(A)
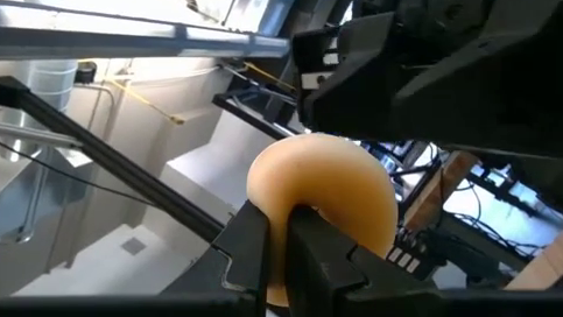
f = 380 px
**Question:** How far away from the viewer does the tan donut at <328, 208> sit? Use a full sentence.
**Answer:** The tan donut at <328, 208> appears at a camera distance of 0.3 feet.

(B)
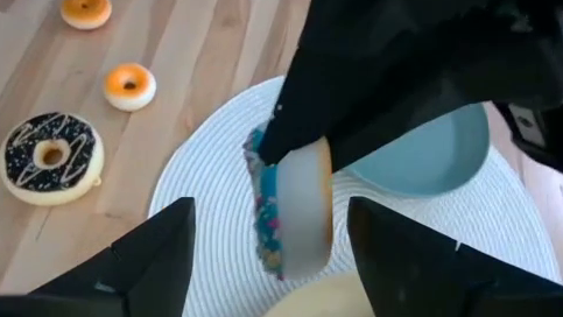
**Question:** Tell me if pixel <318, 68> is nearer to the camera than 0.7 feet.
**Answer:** Yes.

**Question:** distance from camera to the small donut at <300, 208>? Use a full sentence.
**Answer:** The distance from the camera to the small donut at <300, 208> is 0.3 feet.

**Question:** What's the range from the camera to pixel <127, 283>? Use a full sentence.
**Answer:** Relative to the camera, pixel <127, 283> sits at a depth of 0.2 feet.

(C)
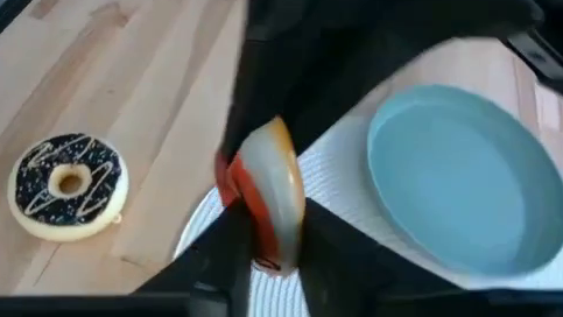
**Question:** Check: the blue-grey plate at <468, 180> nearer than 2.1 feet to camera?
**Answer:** Yes.

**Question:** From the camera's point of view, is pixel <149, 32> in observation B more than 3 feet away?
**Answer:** No.

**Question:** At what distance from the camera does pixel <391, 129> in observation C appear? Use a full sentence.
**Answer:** The camera sees pixel <391, 129> in observation C at a depth of 1.2 feet.

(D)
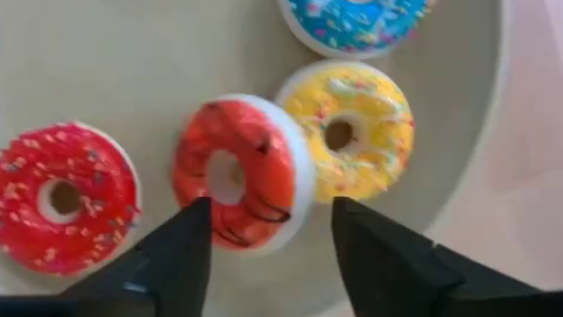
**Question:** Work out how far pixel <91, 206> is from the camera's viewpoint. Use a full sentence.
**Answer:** Seen from the camera, pixel <91, 206> lies at a depth of 0.4 feet.

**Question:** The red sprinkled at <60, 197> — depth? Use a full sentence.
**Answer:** The camera's distance to the red sprinkled at <60, 197> comes out to 0.4 feet.

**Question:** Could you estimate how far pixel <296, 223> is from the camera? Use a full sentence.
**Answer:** From where the picture was taken, pixel <296, 223> is about 0.4 feet away.

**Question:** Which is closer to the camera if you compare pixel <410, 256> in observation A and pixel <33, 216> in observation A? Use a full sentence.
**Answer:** Between pixel <410, 256> in observation A and pixel <33, 216> in observation A, the lens is nearest to pixel <410, 256> in observation A.

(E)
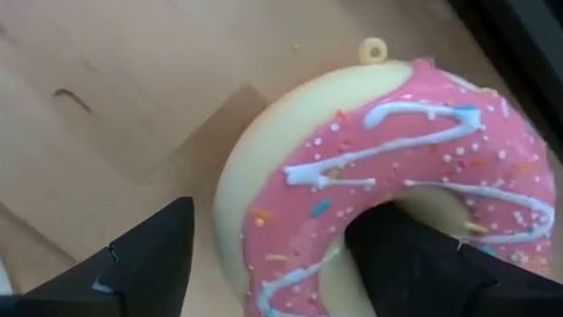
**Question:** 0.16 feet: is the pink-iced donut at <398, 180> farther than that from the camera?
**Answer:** Yes.

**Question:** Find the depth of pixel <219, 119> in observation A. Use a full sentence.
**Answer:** The distance from the camera to pixel <219, 119> in observation A is 14.7 feet.

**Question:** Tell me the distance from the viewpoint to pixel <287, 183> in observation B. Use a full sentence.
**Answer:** Pixel <287, 183> in observation B appears at a camera distance of 0.3 feet.

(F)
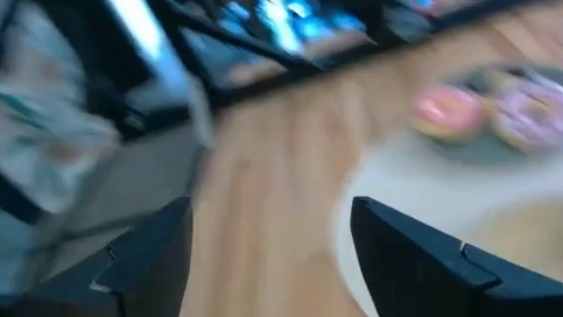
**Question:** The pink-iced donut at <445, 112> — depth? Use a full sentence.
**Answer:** From where the picture was taken, the pink-iced donut at <445, 112> is about 1.6 feet away.

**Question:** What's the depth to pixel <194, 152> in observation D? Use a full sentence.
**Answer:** Pixel <194, 152> in observation D is at a depth of 0.4 feet.

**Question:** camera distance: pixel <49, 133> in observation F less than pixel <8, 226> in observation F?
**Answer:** No.

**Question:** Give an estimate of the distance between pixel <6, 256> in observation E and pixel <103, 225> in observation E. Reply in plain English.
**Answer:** Straight-line distance, pixel <6, 256> in observation E to pixel <103, 225> in observation E: 0.1 feet.

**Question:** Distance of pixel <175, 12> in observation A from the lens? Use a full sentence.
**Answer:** Along the camera's viewing axis, pixel <175, 12> in observation A is 8.8 feet out.

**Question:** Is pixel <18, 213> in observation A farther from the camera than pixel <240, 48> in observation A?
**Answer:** No.

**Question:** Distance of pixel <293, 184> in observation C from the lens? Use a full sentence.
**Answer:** Relative to the camera, pixel <293, 184> in observation C sits at a depth of 0.3 feet.

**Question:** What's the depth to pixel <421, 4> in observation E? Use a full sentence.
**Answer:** The estimated depth of pixel <421, 4> in observation E from the camera is 0.3 feet.

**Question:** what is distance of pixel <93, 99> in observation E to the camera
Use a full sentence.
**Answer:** The range from the camera to pixel <93, 99> in observation E is 0.3 feet.

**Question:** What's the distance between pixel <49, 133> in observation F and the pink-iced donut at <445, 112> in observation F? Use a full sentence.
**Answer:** The Euclidean distance from pixel <49, 133> in observation F to the pink-iced donut at <445, 112> in observation F measures 9.6 feet.

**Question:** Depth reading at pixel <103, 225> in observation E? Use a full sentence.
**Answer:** Along the camera's viewing axis, pixel <103, 225> in observation E is 0.4 feet out.

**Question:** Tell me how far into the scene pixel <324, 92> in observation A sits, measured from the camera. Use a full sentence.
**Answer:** The distance from the camera to pixel <324, 92> in observation A is 0.5 feet.

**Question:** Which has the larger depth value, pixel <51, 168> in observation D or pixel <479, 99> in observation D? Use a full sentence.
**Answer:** Comparing pixel <479, 99> in observation D and pixel <51, 168> in observation D, the more distant object is pixel <479, 99> in observation D.

